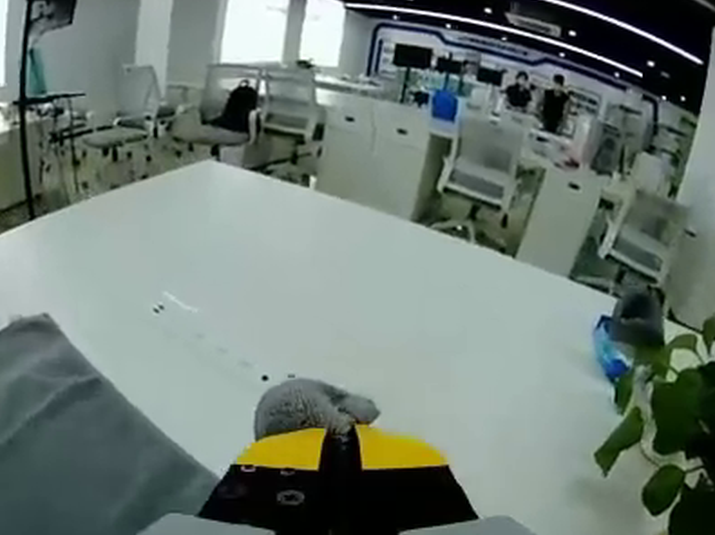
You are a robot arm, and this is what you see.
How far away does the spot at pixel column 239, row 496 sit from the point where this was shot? 7.1 cm
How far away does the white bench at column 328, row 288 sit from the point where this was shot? 63.3 cm
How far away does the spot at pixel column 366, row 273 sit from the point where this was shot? 69.4 cm
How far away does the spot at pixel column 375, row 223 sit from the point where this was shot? 89.5 cm
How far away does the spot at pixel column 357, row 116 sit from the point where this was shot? 258.2 cm
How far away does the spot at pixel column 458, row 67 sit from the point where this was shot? 512.1 cm
